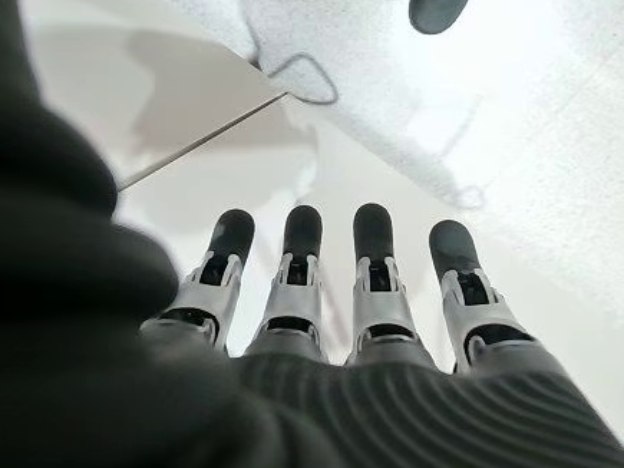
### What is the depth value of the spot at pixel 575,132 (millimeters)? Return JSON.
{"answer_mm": 557}

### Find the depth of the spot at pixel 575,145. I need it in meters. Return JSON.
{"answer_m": 0.564}

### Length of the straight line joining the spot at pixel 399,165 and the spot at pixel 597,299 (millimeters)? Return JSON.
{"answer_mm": 362}

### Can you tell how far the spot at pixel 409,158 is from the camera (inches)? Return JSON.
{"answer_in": 23.6}

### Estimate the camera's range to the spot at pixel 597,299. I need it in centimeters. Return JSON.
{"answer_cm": 64.8}

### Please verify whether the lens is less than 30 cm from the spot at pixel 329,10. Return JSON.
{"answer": false}

